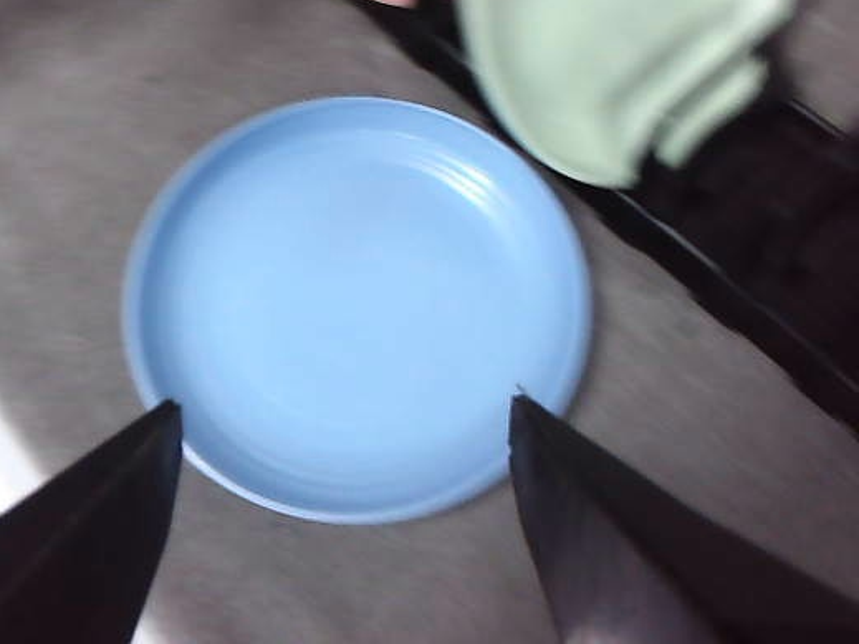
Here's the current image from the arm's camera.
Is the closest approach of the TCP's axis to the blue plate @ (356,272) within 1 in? No.
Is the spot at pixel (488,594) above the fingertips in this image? No.
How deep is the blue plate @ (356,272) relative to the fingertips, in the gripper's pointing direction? 21.8 cm.
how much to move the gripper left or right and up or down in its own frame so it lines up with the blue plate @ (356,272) 0.6 cm to the right, then 6.7 cm down.
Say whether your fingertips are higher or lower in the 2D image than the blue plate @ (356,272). Lower.
